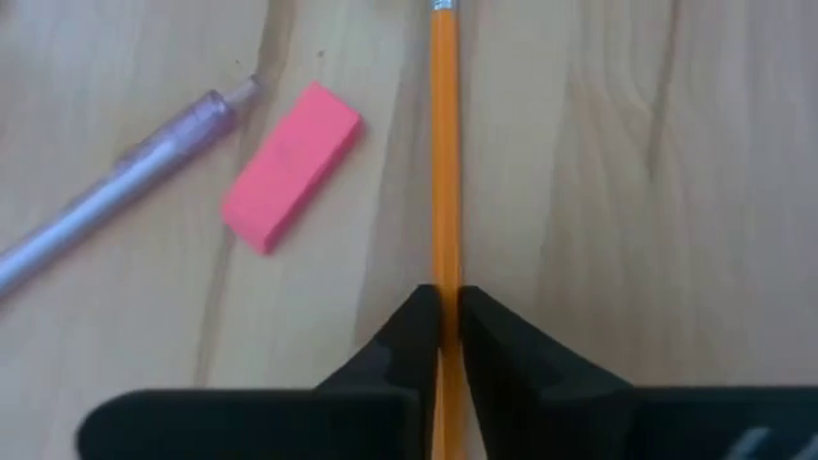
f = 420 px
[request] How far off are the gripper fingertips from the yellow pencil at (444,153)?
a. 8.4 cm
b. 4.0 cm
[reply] b.
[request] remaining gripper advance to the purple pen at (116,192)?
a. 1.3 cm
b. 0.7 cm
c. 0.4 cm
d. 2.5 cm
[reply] d.
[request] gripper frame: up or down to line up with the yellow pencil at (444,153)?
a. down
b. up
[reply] b.
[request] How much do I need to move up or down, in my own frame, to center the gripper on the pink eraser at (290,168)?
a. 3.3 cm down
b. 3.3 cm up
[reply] b.
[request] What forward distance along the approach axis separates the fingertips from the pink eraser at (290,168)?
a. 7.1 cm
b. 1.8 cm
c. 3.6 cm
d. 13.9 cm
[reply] b.
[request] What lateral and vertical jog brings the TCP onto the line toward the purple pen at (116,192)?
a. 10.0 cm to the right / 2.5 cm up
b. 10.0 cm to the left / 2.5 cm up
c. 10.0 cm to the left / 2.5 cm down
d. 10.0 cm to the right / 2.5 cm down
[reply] b.
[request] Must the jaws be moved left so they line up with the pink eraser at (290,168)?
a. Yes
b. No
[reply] a.
